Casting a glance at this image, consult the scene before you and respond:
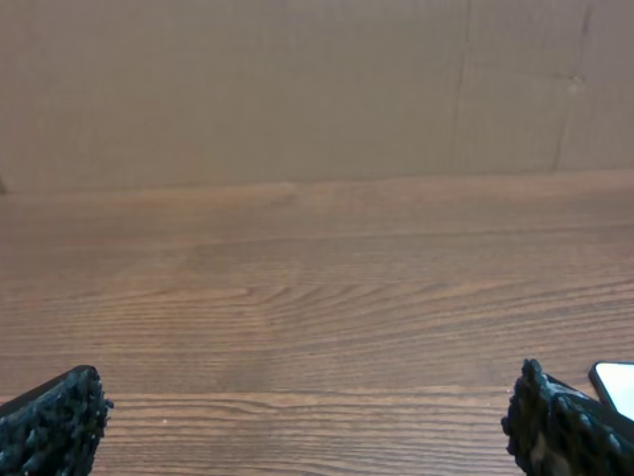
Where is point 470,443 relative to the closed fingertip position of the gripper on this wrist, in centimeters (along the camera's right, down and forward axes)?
(9.5, 9.1, 16.4)

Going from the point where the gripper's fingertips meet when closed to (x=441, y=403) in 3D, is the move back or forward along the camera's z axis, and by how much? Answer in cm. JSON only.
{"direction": "forward", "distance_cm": 19.0}

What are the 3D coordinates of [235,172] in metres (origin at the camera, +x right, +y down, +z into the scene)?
(-0.118, -0.095, 0.621)

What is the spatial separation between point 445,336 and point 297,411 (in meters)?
0.13

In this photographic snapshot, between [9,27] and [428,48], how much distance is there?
0.53 metres

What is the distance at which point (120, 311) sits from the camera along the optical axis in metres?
0.39

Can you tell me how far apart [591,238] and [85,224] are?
1.941ft

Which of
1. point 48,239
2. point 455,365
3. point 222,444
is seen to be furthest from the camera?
point 48,239

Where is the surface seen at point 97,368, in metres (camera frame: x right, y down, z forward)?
(-0.172, 0.102, 0.331)

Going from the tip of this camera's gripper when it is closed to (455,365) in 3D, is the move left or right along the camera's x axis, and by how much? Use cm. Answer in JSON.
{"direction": "right", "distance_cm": 10.2}

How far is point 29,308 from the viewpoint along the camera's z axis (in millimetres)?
402

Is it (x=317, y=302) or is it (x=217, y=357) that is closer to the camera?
(x=217, y=357)

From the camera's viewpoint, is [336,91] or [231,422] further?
[336,91]

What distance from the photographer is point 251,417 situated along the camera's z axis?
0.28 m

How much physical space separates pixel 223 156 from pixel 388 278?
0.32 metres

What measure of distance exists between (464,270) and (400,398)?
0.547 feet

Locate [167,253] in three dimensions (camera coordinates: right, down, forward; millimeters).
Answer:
(-165, 17, 471)

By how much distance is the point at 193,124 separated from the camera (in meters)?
0.59

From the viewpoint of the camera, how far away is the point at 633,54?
21.05 inches

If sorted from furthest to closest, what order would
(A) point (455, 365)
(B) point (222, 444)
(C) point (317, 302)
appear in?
(C) point (317, 302), (A) point (455, 365), (B) point (222, 444)

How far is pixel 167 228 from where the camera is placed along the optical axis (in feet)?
1.72

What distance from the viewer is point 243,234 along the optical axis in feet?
1.63

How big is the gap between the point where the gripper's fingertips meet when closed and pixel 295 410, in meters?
0.21

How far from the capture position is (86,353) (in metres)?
0.34

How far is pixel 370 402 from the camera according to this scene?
289 mm

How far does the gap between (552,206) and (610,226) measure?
65 mm

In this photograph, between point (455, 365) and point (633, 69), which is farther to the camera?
point (633, 69)
